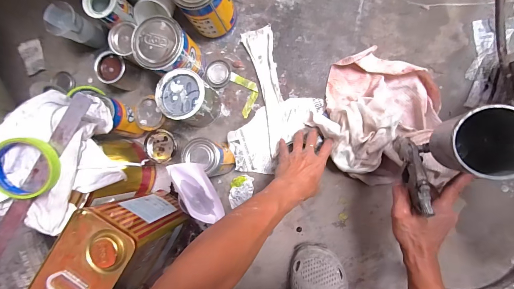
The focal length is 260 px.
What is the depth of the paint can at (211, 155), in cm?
52.9
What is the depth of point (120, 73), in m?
0.575
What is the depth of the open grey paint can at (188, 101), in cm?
55.8
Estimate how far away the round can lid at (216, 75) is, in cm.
60.8
